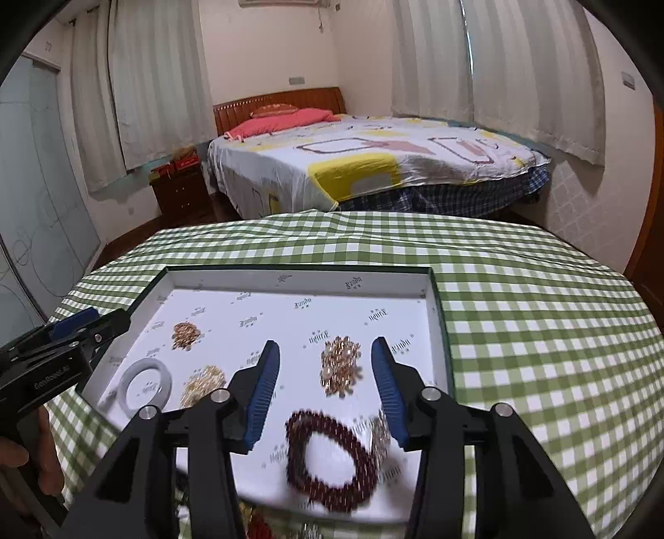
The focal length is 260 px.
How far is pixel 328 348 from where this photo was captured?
0.695 feet

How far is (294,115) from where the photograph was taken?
1782 mm

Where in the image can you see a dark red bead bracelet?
(332, 456)

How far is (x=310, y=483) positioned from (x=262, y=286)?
20.9 centimetres

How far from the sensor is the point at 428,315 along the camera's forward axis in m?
0.220

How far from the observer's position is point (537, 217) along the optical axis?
111.3cm

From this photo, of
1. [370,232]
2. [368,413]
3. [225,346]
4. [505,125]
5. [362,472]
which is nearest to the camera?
[362,472]

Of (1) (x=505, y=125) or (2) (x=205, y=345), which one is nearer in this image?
(2) (x=205, y=345)

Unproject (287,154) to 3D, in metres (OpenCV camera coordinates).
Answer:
(-0.096, -0.340, 0.603)

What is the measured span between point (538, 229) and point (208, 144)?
8.047 ft

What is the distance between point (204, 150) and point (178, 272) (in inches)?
87.51

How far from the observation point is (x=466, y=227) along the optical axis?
15.53 inches

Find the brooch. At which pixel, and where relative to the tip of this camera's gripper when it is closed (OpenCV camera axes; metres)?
(341, 365), offset (0.013, 0.029, 0.069)

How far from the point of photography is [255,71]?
176.4 centimetres

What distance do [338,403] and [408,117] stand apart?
83.52 inches

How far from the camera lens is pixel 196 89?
4.975ft

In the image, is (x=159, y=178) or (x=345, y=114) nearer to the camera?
(x=159, y=178)

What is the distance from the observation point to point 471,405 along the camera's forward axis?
0.501ft

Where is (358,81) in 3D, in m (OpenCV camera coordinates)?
(0.342, -2.025, 1.933)

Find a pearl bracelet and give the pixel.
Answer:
(203, 384)
